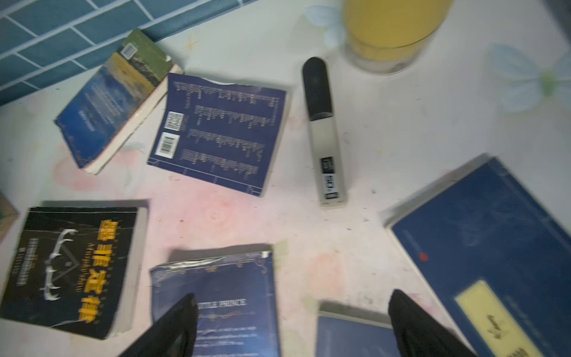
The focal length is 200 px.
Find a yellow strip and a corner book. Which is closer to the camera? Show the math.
Yellow strip: at (490, 317), depth ≈ 17.8 cm
Corner book: at (122, 93), depth ≈ 32.5 cm
Compare the depths: 17.8 < 32.5
Closer: yellow strip
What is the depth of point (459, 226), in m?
0.20
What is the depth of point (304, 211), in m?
0.24
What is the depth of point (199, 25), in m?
0.35
